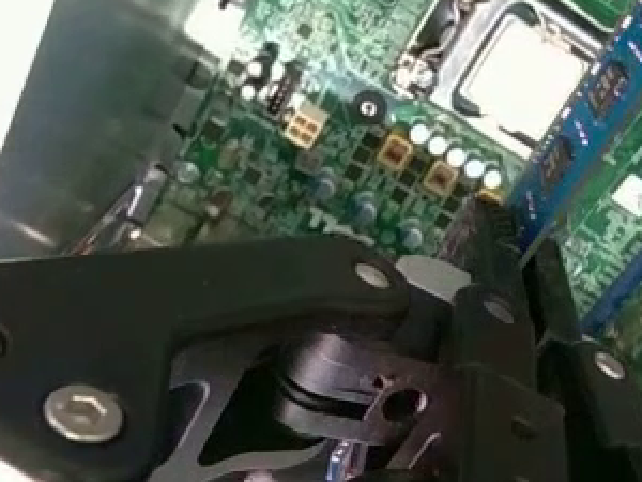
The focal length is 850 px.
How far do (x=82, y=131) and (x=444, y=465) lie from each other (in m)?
0.151

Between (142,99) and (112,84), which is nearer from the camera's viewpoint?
(112,84)

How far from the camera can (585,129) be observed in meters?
0.153

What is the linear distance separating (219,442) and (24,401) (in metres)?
0.039

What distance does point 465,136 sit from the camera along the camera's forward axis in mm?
289

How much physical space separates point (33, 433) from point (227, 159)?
9.58 inches

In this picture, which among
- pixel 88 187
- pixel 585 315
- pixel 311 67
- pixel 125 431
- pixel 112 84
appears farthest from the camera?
pixel 585 315

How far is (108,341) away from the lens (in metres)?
0.086

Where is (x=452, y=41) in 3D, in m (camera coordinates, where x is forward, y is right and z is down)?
(0.275, 0.043, -0.064)

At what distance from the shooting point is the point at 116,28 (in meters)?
0.193

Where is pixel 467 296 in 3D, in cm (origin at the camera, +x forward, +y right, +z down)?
(12.3, 2.2, 0.8)

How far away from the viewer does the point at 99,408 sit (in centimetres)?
7.8

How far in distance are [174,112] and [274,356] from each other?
0.718ft

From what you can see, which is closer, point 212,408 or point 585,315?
point 212,408

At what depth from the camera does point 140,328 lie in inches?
3.53

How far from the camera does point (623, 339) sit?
0.911 feet

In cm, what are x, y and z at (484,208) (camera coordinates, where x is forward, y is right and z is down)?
(16.1, 3.1, -0.6)

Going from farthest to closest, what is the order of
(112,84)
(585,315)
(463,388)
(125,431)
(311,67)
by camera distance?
1. (585,315)
2. (311,67)
3. (112,84)
4. (463,388)
5. (125,431)

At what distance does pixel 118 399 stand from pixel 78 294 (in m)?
0.015

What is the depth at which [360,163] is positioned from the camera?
0.304 m

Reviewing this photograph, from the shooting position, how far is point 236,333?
0.098m

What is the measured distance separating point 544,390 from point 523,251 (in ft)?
0.119

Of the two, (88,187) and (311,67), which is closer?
(88,187)
